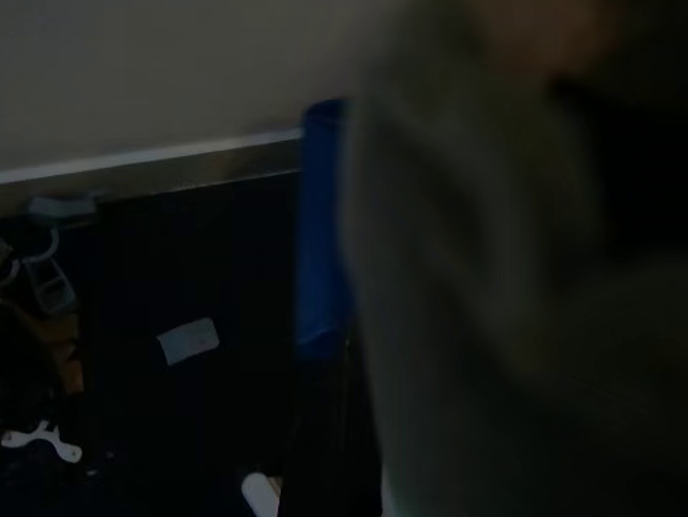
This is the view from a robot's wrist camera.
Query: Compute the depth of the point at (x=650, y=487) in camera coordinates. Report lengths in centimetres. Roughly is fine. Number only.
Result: 6
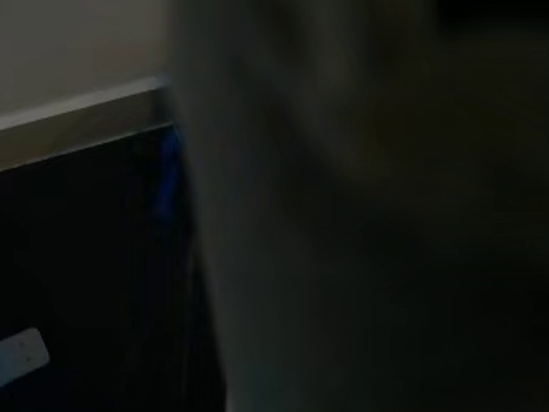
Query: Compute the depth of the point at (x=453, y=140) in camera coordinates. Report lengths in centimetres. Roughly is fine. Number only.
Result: 7
